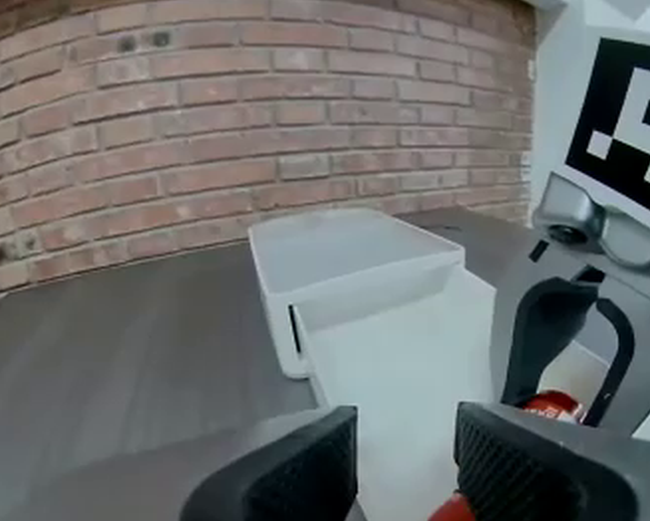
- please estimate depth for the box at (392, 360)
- approx. 26.0 centimetres
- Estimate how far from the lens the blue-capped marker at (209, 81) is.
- not in frame
